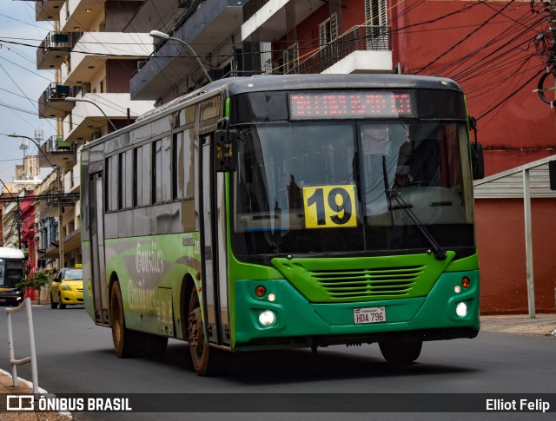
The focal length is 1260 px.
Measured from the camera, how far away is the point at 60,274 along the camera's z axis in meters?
51.3

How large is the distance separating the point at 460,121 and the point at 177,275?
12.8ft

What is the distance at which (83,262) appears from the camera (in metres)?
20.9

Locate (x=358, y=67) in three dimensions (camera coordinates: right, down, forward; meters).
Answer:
(2.03, -3.62, 31.72)

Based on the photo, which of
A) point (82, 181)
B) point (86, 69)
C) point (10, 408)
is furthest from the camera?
point (86, 69)

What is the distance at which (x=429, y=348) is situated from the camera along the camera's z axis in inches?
700

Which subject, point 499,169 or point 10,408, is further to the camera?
point 499,169

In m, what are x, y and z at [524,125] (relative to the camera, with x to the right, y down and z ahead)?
(6.35, -2.19, 32.38)

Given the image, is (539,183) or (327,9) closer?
(539,183)

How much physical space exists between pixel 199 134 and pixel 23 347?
9.59 m

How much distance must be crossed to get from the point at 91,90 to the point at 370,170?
6592 cm

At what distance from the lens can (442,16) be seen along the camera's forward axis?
32000 mm

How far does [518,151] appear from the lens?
32219 millimetres

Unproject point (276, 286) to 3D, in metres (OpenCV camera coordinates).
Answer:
(-0.01, 0.77, 12.65)

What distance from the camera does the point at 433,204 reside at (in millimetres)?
13195

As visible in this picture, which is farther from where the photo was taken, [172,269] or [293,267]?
[172,269]

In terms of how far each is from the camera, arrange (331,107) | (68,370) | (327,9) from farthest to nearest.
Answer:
1. (327,9)
2. (68,370)
3. (331,107)

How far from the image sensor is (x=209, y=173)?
13.6m

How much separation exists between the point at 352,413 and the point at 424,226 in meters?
3.38

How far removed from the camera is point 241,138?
1295cm

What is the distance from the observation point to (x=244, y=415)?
1046 centimetres

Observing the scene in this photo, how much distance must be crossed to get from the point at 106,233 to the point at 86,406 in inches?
293

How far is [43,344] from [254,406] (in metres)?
12.7
